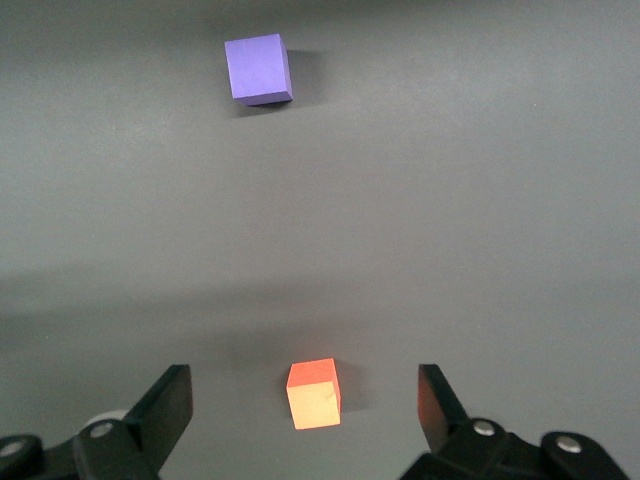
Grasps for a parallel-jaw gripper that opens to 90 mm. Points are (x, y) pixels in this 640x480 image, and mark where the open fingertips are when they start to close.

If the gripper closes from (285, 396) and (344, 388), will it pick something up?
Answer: Yes

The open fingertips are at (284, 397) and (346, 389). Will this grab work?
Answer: Yes

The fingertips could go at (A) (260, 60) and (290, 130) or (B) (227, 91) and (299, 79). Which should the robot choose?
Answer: B

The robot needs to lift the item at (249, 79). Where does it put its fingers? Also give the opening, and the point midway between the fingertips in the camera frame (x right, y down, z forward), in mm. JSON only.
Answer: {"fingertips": [[227, 78], [296, 69]], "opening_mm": 82, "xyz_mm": [-71, -196, 450]}

